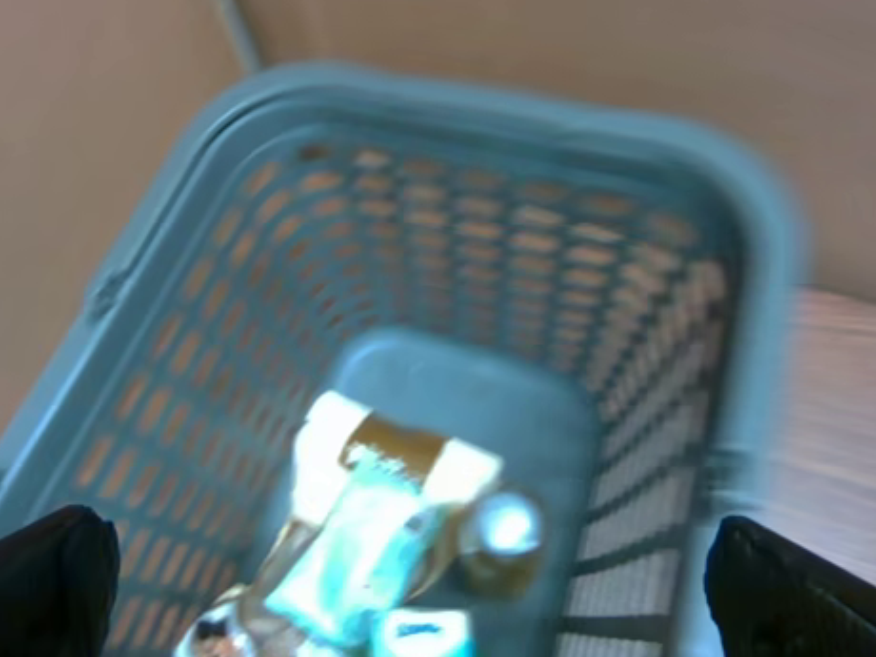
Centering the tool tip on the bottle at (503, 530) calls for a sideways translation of 4.8 centimetres to the right.
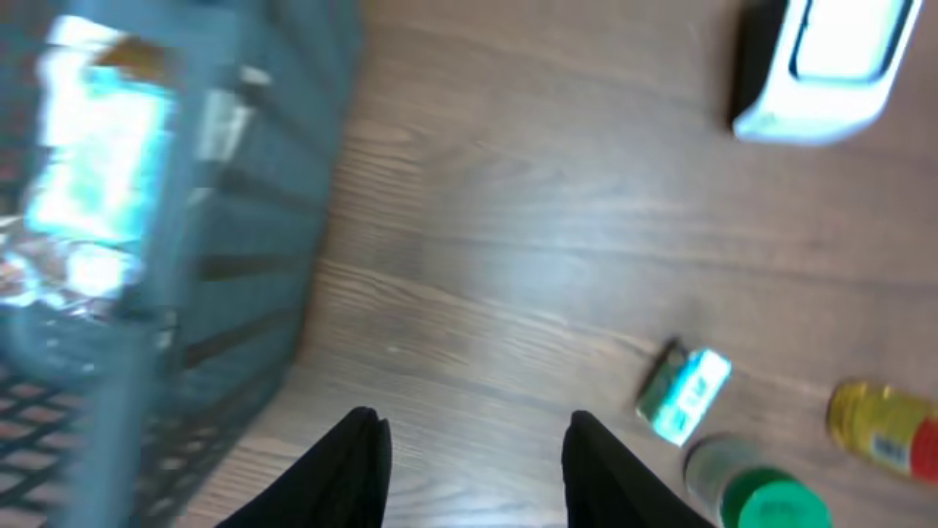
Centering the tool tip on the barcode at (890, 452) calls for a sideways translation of 30.8 centimetres to the right.
